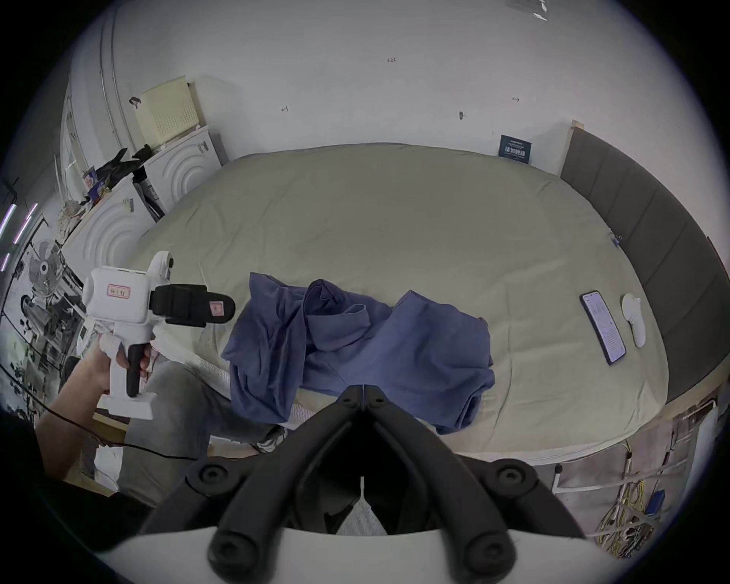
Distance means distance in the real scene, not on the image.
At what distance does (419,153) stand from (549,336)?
34.12 inches

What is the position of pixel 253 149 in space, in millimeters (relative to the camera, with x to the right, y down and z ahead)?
(-777, -990, 1159)

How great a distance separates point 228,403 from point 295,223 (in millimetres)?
455

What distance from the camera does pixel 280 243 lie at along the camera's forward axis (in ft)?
1.52

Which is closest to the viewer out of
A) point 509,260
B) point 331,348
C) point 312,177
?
point 331,348

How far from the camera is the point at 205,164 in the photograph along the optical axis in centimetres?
102.9

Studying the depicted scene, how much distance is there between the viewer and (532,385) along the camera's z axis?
23.6cm

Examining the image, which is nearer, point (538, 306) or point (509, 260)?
point (538, 306)

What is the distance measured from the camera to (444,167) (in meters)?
0.68

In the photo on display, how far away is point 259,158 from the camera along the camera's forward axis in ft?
3.37

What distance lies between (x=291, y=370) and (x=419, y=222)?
1.319 feet

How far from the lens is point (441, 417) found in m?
0.20

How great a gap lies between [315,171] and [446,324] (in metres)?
0.75

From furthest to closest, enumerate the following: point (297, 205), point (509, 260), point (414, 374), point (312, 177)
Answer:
point (312, 177) > point (297, 205) > point (509, 260) > point (414, 374)

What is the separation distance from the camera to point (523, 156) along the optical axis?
2.565 ft

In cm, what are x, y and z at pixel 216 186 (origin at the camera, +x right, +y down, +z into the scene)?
(-74.0, -52.7, 82.6)

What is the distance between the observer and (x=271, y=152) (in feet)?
3.77

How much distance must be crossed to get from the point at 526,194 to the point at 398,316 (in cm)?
67.3

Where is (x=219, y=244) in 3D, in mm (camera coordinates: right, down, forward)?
(-402, -132, 499)

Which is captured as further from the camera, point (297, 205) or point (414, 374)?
point (297, 205)

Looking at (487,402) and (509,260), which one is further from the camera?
(509,260)

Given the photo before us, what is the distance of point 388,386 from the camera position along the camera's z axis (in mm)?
230

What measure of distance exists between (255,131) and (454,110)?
1208 mm
